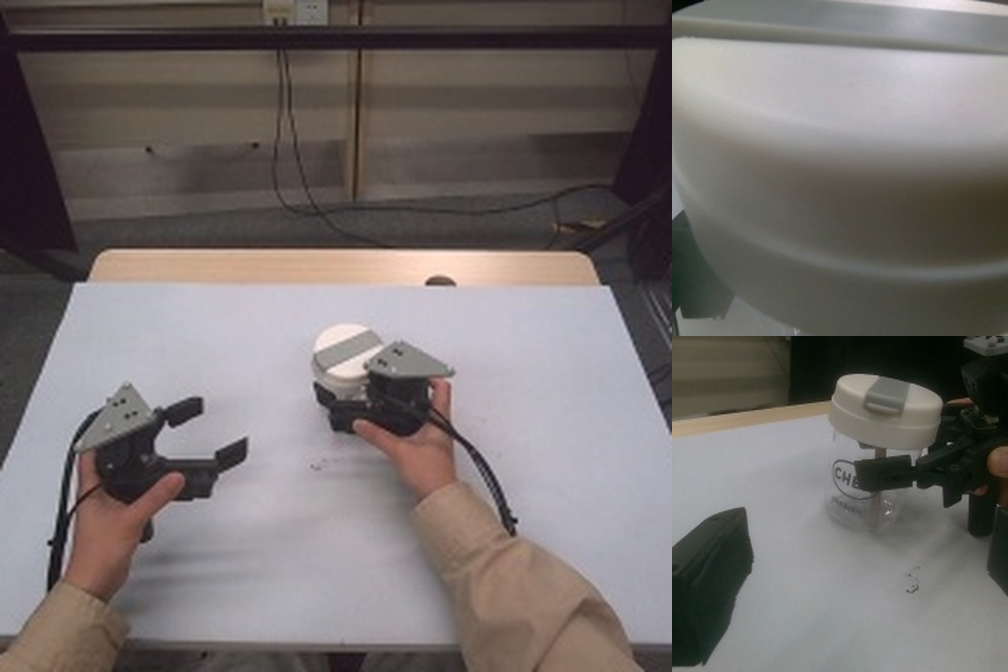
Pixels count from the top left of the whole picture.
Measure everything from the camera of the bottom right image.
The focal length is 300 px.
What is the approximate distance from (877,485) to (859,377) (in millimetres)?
87

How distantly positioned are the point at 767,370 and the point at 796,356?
0.206 m

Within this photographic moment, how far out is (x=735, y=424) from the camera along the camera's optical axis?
1.529 ft

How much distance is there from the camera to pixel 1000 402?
201mm

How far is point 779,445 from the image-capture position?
0.380 m

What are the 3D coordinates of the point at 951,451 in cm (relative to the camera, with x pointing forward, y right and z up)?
(20.3, 7.4, 3.5)

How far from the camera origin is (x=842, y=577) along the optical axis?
0.727ft

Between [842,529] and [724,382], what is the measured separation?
5.166ft

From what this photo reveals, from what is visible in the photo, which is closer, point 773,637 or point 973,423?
point 773,637

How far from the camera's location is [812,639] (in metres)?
0.179

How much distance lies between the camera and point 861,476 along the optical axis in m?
0.212

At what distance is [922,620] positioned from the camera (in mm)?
202

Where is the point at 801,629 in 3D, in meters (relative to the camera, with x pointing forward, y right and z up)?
(0.183, -0.023, -0.076)

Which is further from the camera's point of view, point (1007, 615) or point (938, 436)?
point (938, 436)

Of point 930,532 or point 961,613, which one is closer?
point 961,613

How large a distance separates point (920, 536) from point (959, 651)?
4.24 inches

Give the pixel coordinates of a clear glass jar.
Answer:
[865, 496]

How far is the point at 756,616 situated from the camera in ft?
0.606
